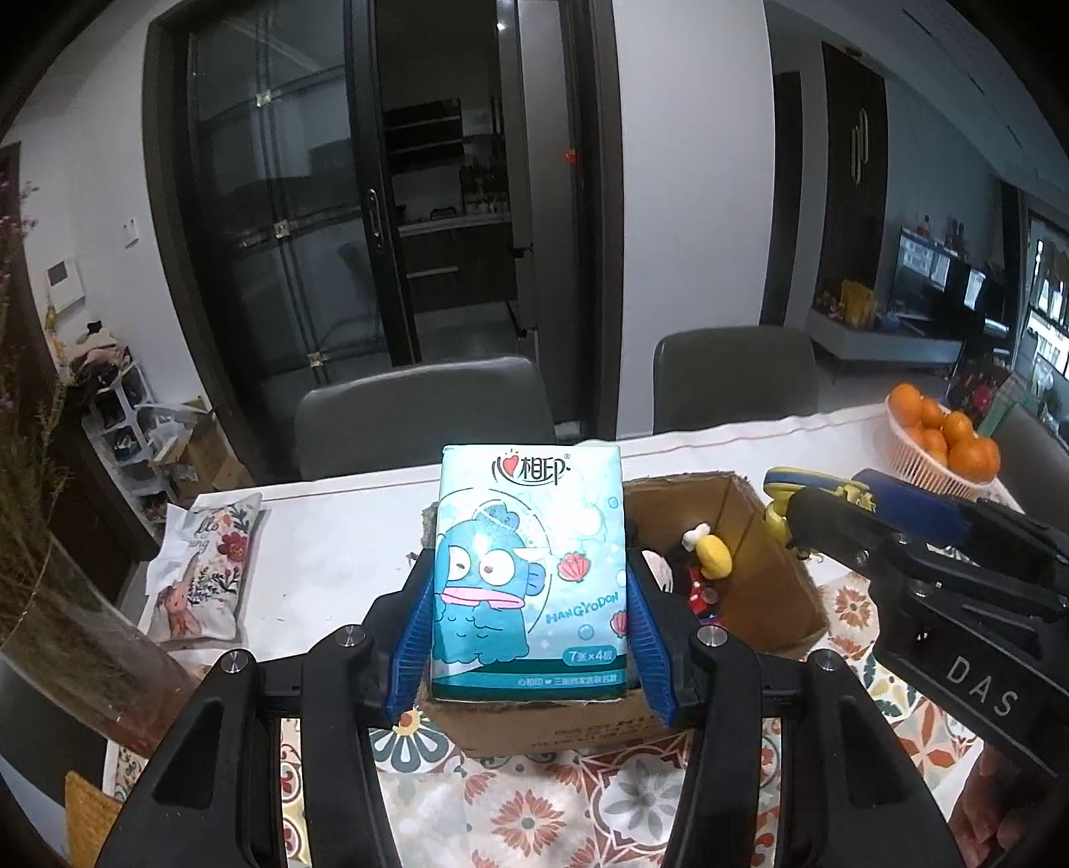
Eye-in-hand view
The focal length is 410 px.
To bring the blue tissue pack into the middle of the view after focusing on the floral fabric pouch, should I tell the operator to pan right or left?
Right.
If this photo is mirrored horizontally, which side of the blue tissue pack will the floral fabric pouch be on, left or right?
Right.
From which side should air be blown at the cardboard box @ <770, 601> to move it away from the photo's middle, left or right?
Left.
